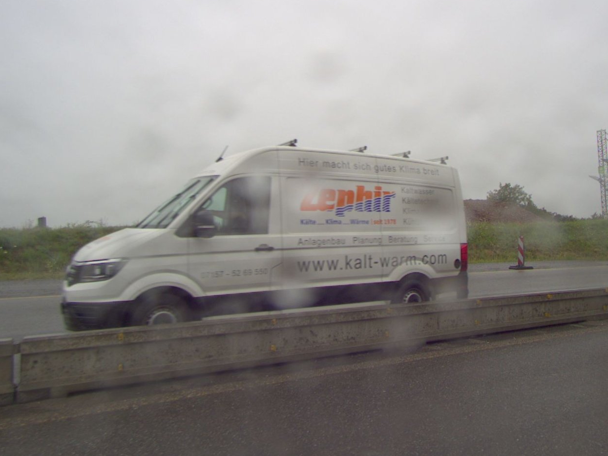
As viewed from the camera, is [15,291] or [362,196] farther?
[15,291]

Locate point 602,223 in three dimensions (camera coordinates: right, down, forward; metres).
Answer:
(3.45, -0.05, 5.37)

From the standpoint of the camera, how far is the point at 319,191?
6.59m

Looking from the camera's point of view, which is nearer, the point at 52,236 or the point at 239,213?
the point at 239,213

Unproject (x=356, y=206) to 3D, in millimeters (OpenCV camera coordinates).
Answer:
(755, -289, 6818)

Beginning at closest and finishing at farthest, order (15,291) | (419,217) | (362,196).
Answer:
(362,196) → (419,217) → (15,291)

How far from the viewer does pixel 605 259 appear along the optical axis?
5.35m

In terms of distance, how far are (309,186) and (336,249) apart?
912 millimetres

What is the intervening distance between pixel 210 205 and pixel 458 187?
409 cm

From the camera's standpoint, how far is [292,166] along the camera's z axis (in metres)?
6.78

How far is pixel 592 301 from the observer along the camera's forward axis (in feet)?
17.6

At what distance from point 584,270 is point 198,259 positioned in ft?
15.1

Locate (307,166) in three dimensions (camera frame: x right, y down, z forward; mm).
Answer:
(62, -814, 6642)

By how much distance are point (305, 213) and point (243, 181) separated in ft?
3.10

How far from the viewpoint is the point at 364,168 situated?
6901 millimetres

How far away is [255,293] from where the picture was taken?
19.6 feet

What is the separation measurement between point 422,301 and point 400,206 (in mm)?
1613

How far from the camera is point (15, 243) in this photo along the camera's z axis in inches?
710

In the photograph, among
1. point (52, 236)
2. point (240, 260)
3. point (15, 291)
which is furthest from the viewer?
point (52, 236)

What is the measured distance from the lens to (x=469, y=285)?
7.72 metres

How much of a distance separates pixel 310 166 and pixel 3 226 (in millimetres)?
16673

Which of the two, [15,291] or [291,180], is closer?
[291,180]

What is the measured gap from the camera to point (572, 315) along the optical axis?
5449 millimetres
